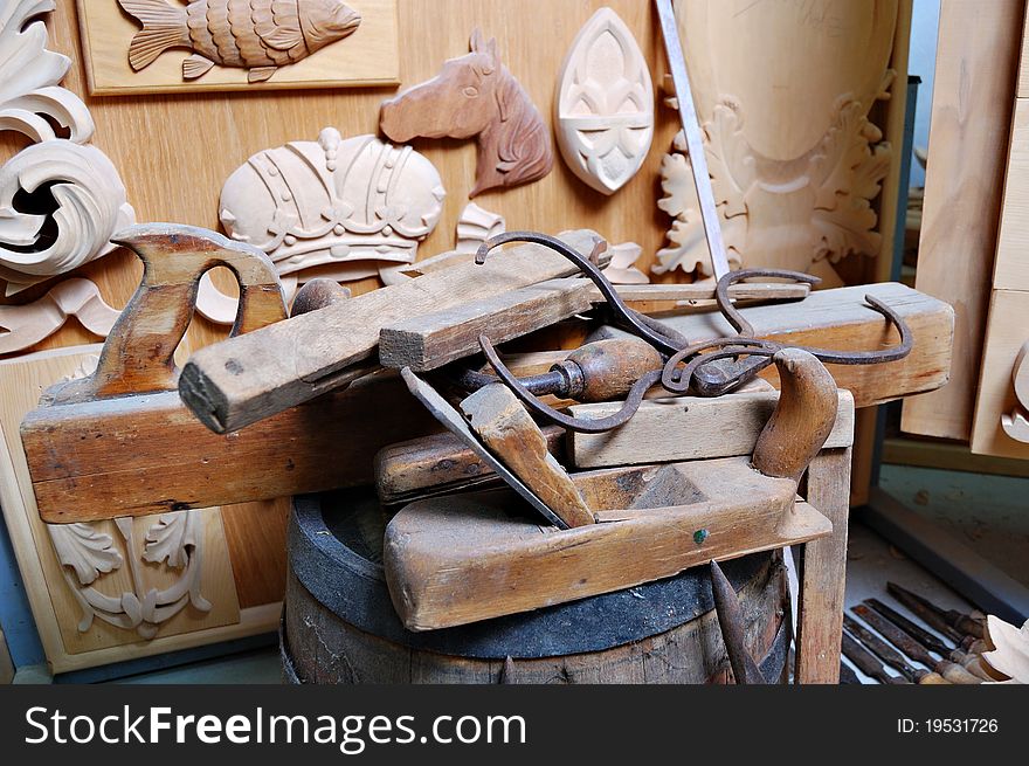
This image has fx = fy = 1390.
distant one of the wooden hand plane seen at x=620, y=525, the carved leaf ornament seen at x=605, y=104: The carved leaf ornament
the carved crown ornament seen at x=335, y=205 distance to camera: 1199 millimetres
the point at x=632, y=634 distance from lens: 843 millimetres
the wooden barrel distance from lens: 840 millimetres
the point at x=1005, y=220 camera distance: 1157 millimetres
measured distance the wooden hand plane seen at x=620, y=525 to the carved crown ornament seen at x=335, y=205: 489 millimetres
